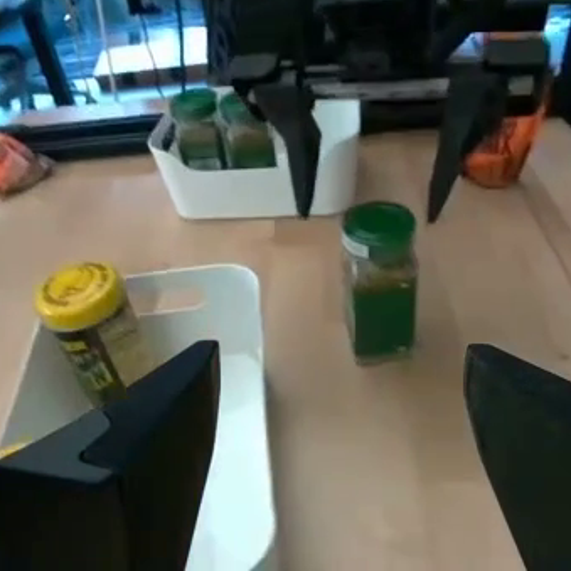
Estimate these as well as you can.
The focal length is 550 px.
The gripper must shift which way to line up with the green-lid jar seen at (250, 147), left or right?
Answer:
The green-lid jar seen at (250, 147)? left.
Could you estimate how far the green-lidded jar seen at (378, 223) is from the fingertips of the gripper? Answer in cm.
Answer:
I estimate 22.8 centimeters.
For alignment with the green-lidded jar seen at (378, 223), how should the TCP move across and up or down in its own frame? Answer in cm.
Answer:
It's 4.8 centimeters right and 2.8 centimeters down.
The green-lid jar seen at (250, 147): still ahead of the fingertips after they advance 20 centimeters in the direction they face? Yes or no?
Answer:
Yes
